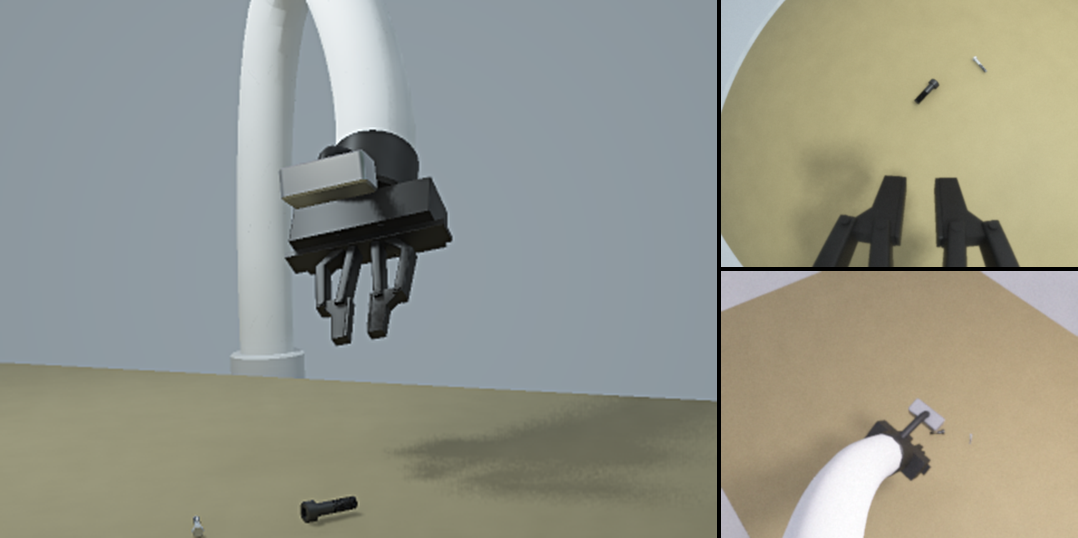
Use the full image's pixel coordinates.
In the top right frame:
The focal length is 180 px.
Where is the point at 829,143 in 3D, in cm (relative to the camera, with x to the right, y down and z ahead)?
(-9.4, 1.3, 23.1)

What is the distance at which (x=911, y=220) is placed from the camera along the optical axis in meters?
0.177

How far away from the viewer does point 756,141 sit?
0.292 m

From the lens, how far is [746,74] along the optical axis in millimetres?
401

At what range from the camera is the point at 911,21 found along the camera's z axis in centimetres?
25.4

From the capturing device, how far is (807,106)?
263 millimetres

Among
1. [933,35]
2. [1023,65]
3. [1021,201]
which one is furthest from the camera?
[933,35]

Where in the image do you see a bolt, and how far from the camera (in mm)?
[927,90], 200 mm

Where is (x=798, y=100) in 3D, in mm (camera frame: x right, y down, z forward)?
(-175, -56, 275)

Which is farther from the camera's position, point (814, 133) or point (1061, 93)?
point (814, 133)

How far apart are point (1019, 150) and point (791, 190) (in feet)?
1.005

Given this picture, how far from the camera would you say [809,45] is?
1.038 feet

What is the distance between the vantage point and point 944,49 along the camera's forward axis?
0.724 feet

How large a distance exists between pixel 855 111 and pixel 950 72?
0.130 meters

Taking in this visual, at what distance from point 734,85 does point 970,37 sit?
27.81 inches

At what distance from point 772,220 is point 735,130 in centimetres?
28.6

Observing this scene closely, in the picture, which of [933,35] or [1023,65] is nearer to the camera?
[1023,65]

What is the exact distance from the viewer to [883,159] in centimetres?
20.3
